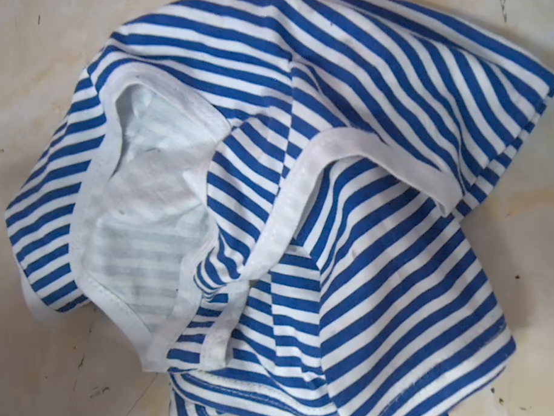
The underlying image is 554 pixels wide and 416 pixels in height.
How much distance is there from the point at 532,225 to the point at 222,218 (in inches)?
5.58

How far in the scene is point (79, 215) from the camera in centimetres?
25.7

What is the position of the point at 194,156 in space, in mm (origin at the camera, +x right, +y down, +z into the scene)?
(-38, -23, 228)

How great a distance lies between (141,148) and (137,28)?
0.177 feet

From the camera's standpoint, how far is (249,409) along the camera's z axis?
0.215 meters

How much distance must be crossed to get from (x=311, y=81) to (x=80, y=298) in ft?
0.617

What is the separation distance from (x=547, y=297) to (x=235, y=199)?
0.146 metres

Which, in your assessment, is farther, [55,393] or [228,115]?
[55,393]

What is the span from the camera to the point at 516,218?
17.3 centimetres

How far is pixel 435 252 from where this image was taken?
160mm

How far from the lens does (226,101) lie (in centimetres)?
21.8

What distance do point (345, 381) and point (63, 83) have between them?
30.2 cm

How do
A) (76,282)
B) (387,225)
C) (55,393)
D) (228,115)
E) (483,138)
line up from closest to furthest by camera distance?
(387,225), (483,138), (228,115), (76,282), (55,393)

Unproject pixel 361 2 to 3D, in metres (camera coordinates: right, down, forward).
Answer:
(0.047, -0.100, 0.225)

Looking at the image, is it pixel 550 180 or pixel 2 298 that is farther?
pixel 2 298

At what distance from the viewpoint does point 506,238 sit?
0.174 meters

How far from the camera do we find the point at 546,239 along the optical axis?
0.164 m

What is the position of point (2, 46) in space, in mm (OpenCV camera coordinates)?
(-204, -113, 400)

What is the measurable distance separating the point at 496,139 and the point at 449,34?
0.054 meters

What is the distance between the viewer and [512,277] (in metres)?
0.168

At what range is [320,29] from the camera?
0.652 ft

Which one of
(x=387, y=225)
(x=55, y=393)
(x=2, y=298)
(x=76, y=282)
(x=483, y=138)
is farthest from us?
(x=2, y=298)

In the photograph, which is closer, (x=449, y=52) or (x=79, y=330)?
(x=449, y=52)
